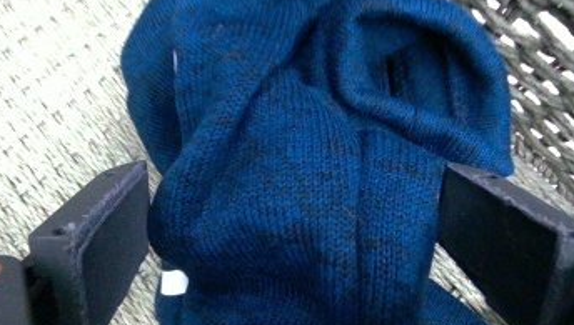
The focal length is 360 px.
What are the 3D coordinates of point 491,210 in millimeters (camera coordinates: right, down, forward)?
(43, 10, 79)

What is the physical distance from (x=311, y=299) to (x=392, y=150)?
42mm

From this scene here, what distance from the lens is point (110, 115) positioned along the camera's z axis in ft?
0.628

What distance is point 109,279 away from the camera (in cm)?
7.1

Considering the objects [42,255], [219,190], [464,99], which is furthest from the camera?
[464,99]

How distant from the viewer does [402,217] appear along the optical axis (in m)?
0.087

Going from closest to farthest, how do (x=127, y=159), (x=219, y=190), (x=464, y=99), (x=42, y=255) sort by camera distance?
(x=42, y=255)
(x=219, y=190)
(x=464, y=99)
(x=127, y=159)

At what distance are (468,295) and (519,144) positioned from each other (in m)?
0.081

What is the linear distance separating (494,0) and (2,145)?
24.6 centimetres

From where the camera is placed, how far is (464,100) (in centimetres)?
11.3

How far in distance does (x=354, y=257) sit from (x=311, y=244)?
10 millimetres

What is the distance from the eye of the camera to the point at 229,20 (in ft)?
0.325

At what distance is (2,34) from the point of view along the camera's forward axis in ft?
0.653

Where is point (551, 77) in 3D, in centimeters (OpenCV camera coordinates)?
(10.5, -3.4, 15.1)

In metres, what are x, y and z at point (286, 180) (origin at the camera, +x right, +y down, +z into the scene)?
(0.000, 0.004, 0.083)

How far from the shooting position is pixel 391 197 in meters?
0.088

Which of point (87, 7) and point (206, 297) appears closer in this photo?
point (206, 297)

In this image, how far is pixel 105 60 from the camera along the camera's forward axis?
7.79 inches

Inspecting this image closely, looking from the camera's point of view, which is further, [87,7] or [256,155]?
[87,7]

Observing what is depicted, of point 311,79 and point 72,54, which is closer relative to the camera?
point 311,79

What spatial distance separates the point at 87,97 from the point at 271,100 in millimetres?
148

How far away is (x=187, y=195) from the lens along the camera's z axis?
0.279 ft

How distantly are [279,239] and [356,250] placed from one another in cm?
1.8
